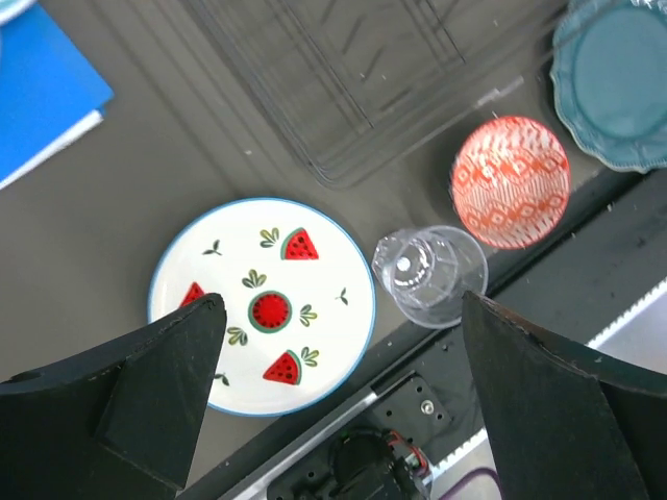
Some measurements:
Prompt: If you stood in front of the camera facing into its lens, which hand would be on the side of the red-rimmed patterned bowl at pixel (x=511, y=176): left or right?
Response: left

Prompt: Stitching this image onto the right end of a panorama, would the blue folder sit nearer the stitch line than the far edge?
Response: yes

